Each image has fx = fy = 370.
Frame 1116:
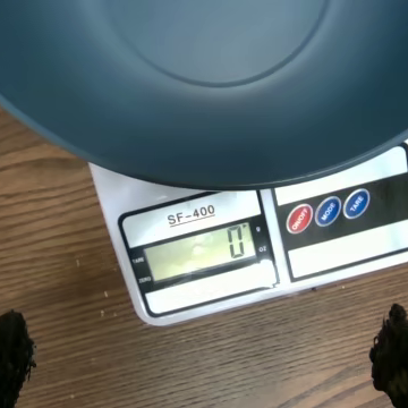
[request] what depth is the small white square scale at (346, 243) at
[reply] about 183mm
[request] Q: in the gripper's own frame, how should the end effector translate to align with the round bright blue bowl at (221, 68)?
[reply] right by 5mm, up by 56mm
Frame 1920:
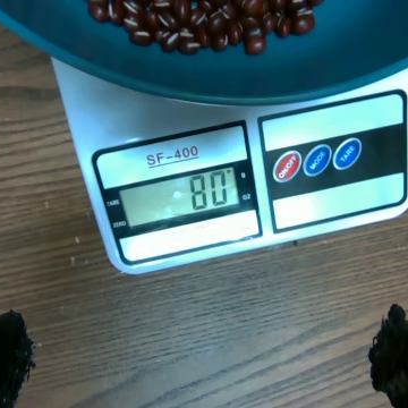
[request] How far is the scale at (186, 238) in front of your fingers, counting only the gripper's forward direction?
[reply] about 81mm
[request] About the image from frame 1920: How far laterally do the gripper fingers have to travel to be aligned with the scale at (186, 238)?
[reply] left by 11mm
